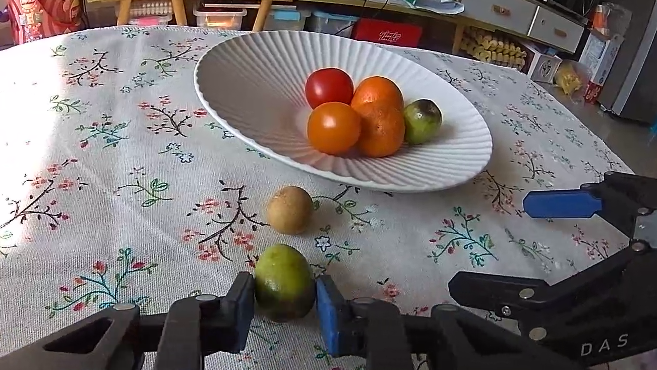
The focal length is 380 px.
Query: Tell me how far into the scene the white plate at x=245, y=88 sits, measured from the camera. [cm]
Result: Around 25.5 cm
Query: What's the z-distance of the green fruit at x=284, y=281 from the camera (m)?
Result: Around 0.143 m
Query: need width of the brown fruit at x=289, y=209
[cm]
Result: Around 2.3 cm
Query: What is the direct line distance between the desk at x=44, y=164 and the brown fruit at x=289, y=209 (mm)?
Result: Around 161 mm
